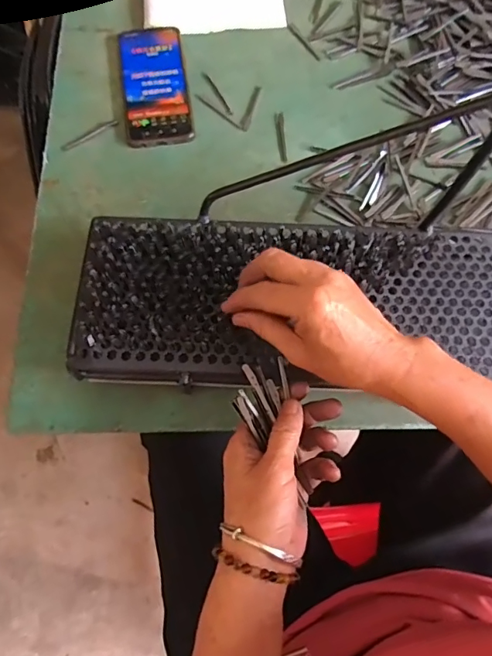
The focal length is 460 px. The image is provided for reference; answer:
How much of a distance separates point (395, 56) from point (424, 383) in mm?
462

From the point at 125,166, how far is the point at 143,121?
60mm

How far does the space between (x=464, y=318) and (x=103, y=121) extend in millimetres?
443

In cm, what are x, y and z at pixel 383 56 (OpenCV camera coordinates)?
(16.9, -33.3, 56.4)

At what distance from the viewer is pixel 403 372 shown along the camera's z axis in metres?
0.300

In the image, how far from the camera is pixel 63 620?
0.927 metres

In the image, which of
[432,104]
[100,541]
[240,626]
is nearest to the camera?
[240,626]

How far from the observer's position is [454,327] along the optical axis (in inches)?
15.44

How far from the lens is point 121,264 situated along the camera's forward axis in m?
0.383

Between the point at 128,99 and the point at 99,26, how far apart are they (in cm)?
13.5

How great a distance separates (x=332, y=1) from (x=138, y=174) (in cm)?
35.8

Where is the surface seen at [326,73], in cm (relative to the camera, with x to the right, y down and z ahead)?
(9.7, -30.8, 55.7)

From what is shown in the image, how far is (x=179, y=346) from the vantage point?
376 millimetres

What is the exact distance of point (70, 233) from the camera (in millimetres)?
483

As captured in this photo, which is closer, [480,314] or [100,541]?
[480,314]

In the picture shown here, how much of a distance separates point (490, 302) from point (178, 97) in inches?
15.78

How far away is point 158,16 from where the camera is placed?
0.570m

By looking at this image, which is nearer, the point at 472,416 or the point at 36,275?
the point at 472,416

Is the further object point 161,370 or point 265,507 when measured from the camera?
point 161,370

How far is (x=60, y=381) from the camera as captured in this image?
0.434 m

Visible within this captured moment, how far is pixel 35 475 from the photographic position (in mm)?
982

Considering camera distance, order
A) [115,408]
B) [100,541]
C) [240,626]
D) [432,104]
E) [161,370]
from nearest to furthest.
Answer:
[240,626] → [161,370] → [115,408] → [432,104] → [100,541]

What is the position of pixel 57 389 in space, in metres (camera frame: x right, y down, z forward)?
(-0.177, 0.058, 0.432)
